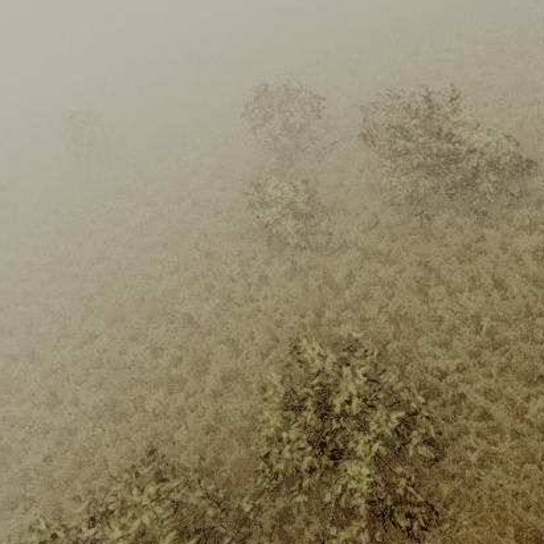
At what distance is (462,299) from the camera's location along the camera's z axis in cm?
885

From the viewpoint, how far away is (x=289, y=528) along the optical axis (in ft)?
25.0

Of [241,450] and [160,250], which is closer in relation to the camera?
[241,450]

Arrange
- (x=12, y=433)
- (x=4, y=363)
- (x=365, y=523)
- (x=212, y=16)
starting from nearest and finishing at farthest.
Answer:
(x=365, y=523)
(x=12, y=433)
(x=4, y=363)
(x=212, y=16)

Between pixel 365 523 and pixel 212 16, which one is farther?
pixel 212 16

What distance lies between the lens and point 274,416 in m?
6.38

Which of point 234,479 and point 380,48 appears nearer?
point 234,479

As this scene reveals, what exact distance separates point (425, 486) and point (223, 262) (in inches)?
296

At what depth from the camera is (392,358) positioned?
351 inches

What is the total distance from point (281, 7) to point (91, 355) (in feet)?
109

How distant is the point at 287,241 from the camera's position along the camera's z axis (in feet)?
39.8

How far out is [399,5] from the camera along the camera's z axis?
23945 millimetres

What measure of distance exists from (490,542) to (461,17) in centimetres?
2220

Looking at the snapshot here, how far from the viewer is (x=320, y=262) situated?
1169 cm

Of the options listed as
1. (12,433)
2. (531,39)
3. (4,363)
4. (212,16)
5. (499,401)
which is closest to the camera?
(499,401)

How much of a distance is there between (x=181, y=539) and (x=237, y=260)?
7356 mm

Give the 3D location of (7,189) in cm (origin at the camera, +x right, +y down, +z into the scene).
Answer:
(-1490, -479, 2440)

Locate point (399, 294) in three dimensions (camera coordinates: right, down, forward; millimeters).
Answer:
(2948, 468, 9766)

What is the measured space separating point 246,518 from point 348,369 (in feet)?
11.3

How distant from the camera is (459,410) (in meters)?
8.06
